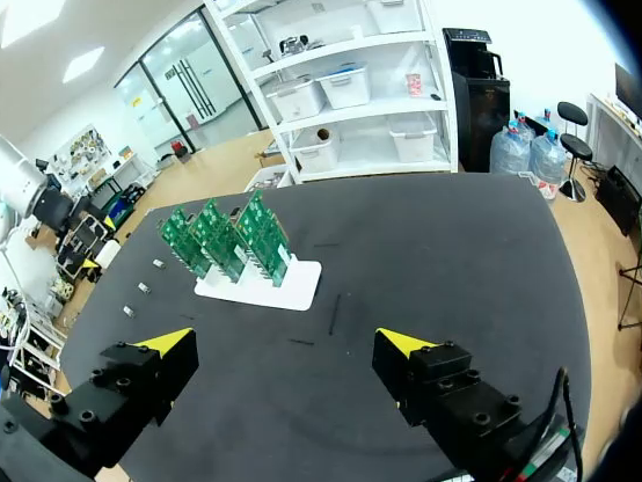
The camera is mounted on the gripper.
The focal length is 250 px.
Looking through the camera, pixel (487, 369) is about 19.3 cm away.
Out of pixel (415, 169) and pixel (269, 238), closest to the camera is pixel (269, 238).
The vector from pixel (274, 55) to pixel (151, 67) has a length of 278.1 cm.
From the lens, pixel (274, 55) is about 136.8 cm away.
For pixel (364, 285) versus pixel (151, 67), the deeper object is pixel (151, 67).
From the lens, pixel (374, 292) is about 30.8 cm away.
The real-world distance between pixel (269, 238) and pixel (415, 169) is approximately 141.1 cm.
